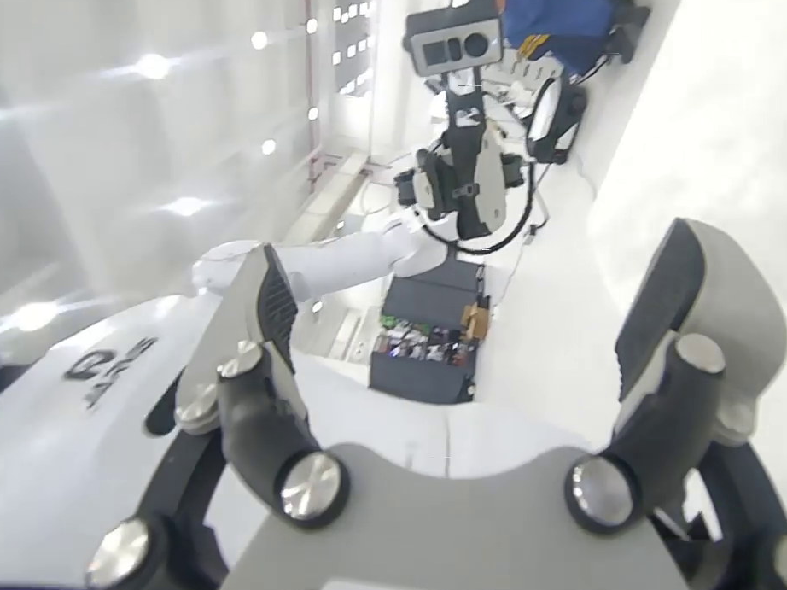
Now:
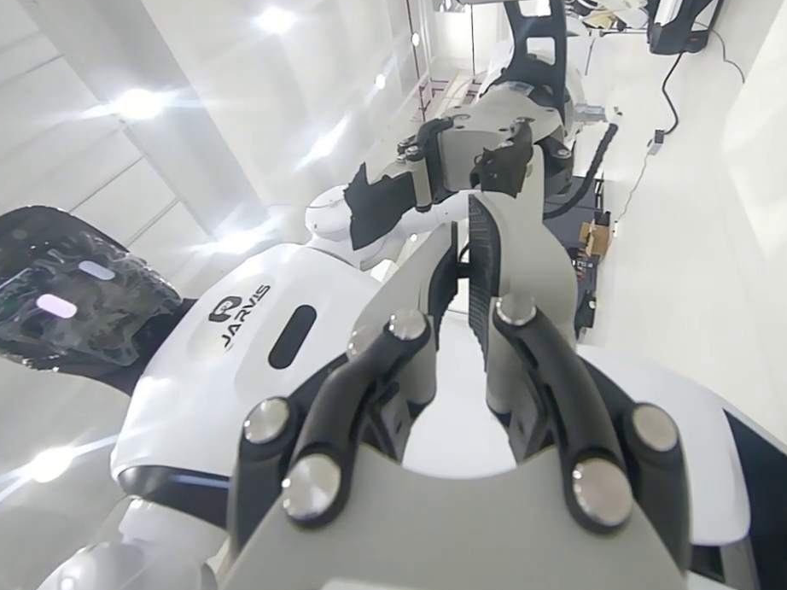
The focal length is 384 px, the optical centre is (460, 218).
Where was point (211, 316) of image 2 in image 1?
[67, 374]
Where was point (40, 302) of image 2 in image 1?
out of view
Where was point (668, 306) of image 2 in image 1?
[541, 386]
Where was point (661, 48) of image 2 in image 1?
[536, 156]
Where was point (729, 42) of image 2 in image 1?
[584, 161]
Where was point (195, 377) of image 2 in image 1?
[31, 454]
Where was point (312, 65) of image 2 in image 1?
[190, 119]
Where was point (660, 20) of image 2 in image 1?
[533, 136]
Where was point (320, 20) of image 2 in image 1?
[209, 77]
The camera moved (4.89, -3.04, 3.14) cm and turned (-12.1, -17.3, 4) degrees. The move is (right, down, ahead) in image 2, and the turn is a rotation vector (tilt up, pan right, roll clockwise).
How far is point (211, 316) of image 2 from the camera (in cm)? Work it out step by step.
Same point in image 1: (67, 374)
Lens distortion: small
With the camera's turn undone = (67, 374) rotated by (12.1, 17.3, -4) degrees = (272, 281)
Shift in x = 272 - 211 = 61 px
Pixels from centre = 272 - 460 = -188 px
Depth = (focal length * move right - pixels from centre * move ahead) / shift = (384 * 4.89 - (-188) * 3.14) / 61 = (1877.76 - (-590.32)) / 61 = 2468.08 / 61 = 40.5 cm
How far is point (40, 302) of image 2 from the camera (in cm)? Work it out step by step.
Same point in image 1: out of view, so can't triangulate
Estimated depth ~ 43.3 cm
